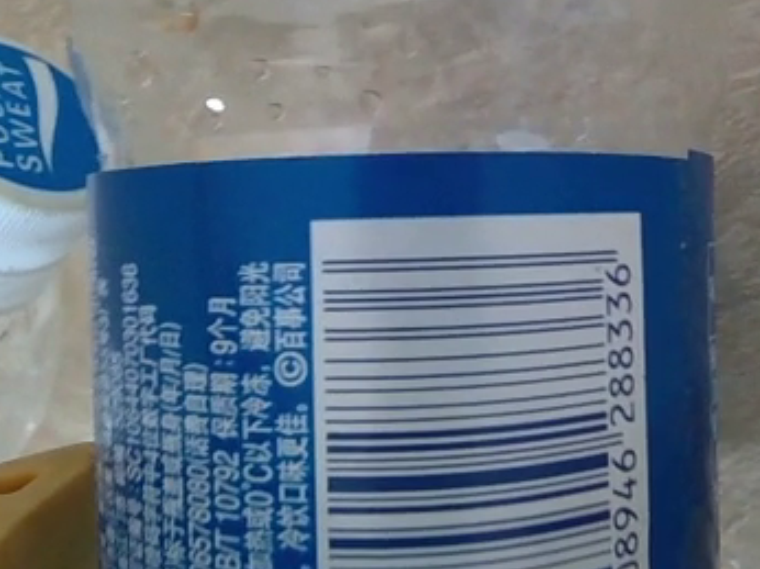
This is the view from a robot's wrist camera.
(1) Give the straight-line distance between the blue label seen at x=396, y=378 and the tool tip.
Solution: roughly 0.047 m
